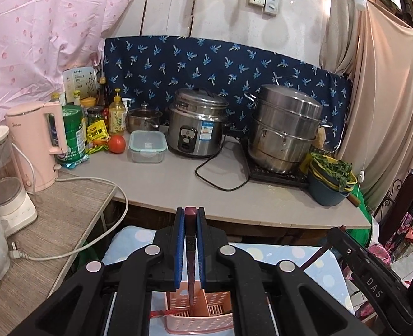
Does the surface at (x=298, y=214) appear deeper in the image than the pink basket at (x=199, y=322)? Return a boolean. true
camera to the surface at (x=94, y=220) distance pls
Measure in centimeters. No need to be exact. 39 cm from the camera.
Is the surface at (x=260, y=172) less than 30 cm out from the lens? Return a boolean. false
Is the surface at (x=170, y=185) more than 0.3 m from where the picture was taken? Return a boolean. true
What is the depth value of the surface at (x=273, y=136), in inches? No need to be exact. 26 in from the camera.
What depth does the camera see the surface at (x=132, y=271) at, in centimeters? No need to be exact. Its depth is about 6 cm.
